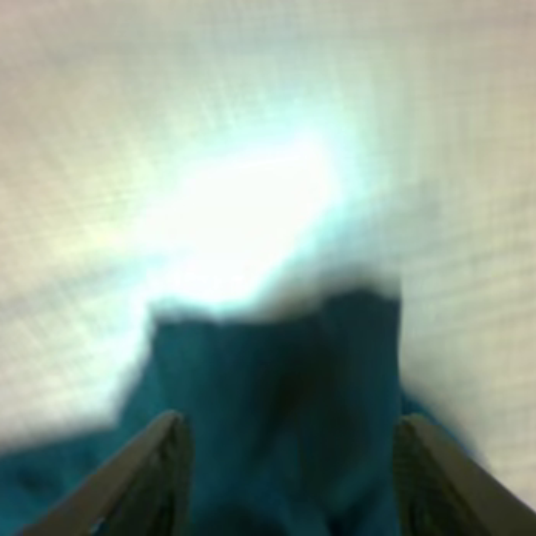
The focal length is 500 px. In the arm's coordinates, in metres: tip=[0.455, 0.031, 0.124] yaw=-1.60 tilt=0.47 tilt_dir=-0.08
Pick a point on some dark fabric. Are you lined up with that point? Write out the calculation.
Dark fabric: pixel (282, 388)
Going straight down, the gripper lands at: (282, 346)
Offset right in the image: about 0.000 m
Offset up in the image: about -0.019 m
Image right, in the arm's axes = (cos(yaw), sin(yaw)) = (cos(-1.60), sin(-1.60)) = (-0.029, -1.000)
Image up, in the arm's axes = (-sin(yaw), cos(yaw)) = (1.000, -0.029)
Move = offset right * image right + offset up * image up = 0.000 * (-0.029, -1.000) + (-0.019) * (1.000, -0.029) = (-0.019, 0.001) m
Goal = tip + move = (0.455, 0.031) + (-0.019, 0.001) = (0.436, 0.032) m
Distance to move = sqrt((-0.019)^2 + 0.001^2) = 0.019 m
Lined up (within 0.02 m)? 0.019 < 0.02, so yes
